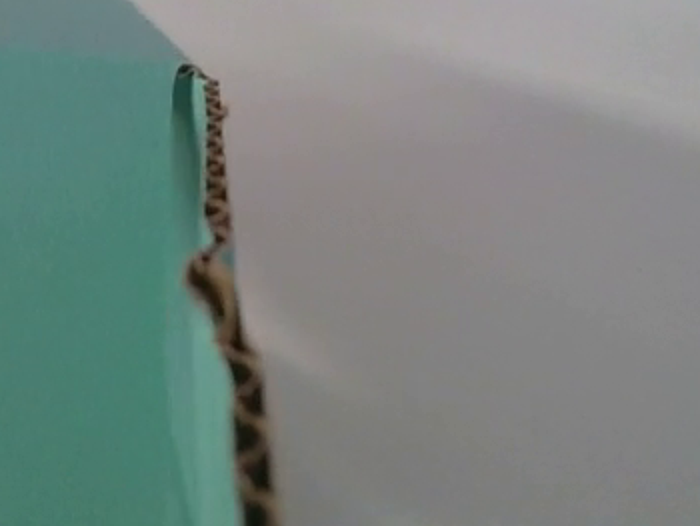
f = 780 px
Q: Which of the point at [617, 477] and the point at [467, 189] is at the front, depth-wise? Answer in a sentence.
A: Between the point at [617, 477] and the point at [467, 189], the one closer to the camera is the point at [617, 477].
Q: Which of the point at [681, 377] and the point at [389, 129] is at the front, depth-wise? Answer in a sentence.
A: Between the point at [681, 377] and the point at [389, 129], the one closer to the camera is the point at [681, 377].
Q: Which of the point at [673, 459] and the point at [587, 17] is at the front, depth-wise? Answer in a sentence.
A: Between the point at [673, 459] and the point at [587, 17], the one closer to the camera is the point at [673, 459].
Q: Distance from camera to the point at [465, 347]: does it exceed 30 inches? Yes or no?
A: no
Q: How far is the point at [587, 17] away from the point at [681, 377]? Use inches. Answer in a sentence.
A: Between the point at [587, 17] and the point at [681, 377], the distance is 7.4 inches.
